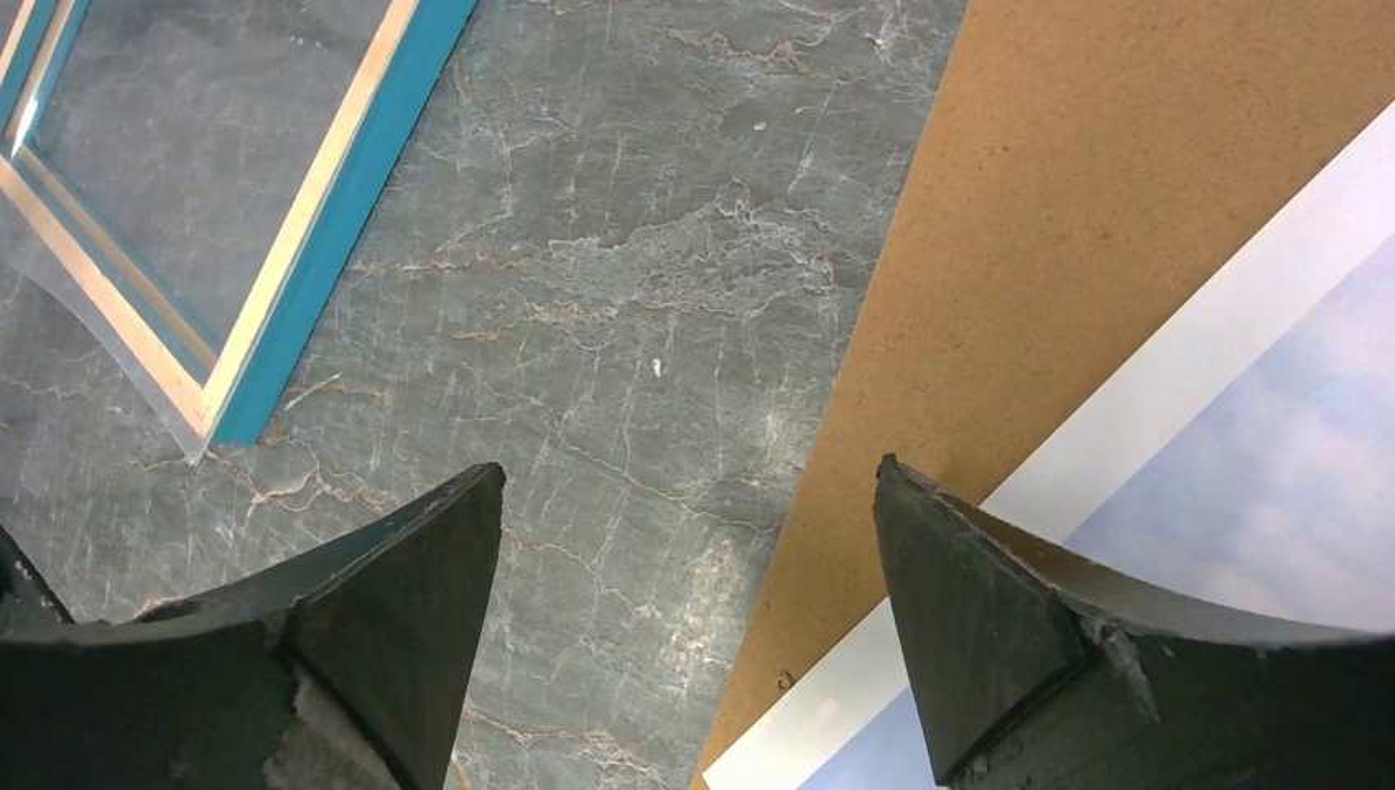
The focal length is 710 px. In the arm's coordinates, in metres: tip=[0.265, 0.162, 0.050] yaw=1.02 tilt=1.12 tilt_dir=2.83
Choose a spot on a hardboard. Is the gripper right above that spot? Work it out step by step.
Hardboard: pixel (1140, 119)
Going straight down, the gripper lands at: (760, 487)
Error right in the picture ≈ 0.093 m
Error up in the picture ≈ 0.077 m
Picture right, in the arm's axes = (cos(yaw), sin(yaw)) = (cos(1.02), sin(1.02)) = (0.523, 0.852)
Picture up, in the arm's axes = (-sin(yaw), cos(yaw)) = (-0.852, 0.523)
Move = error right × picture right + error up × picture up = 0.093 × (0.523, 0.852) + 0.077 × (-0.852, 0.523) = (-0.017, 0.120) m
Target = tip + move = (0.265, 0.162) + (-0.017, 0.120) = (0.248, 0.282) m
Distance to move = √((-0.017)² + 0.120²) = 0.121 m
Lined up (within 0.02 m)? 0.121 ≥ 0.02, so no
